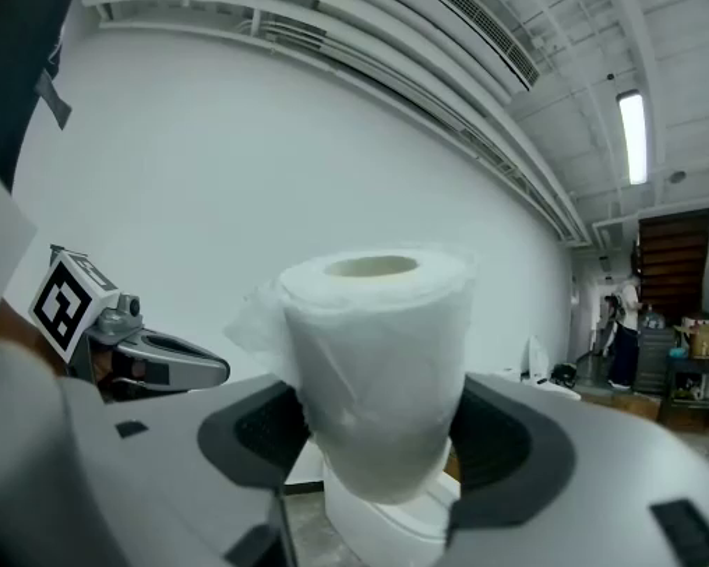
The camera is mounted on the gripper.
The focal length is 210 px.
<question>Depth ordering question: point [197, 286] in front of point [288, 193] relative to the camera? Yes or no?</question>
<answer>Yes.</answer>
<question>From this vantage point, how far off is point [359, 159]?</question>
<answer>1156mm.</answer>
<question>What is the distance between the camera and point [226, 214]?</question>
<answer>873mm.</answer>
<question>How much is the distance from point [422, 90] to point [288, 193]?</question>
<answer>1212mm.</answer>
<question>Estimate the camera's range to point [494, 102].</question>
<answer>955mm.</answer>
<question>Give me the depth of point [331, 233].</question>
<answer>1081mm.</answer>
